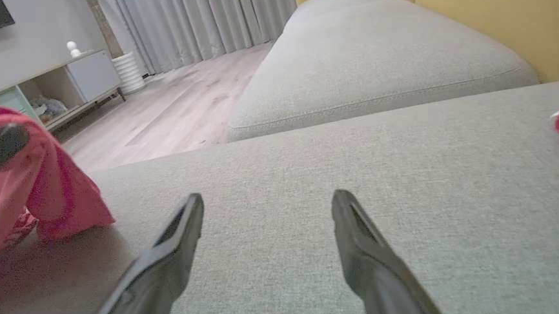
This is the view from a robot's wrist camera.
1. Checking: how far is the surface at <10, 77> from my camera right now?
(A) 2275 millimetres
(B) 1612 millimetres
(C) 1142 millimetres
A
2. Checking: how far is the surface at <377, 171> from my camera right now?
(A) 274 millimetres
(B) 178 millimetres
A
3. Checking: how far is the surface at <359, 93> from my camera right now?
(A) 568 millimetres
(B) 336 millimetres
A
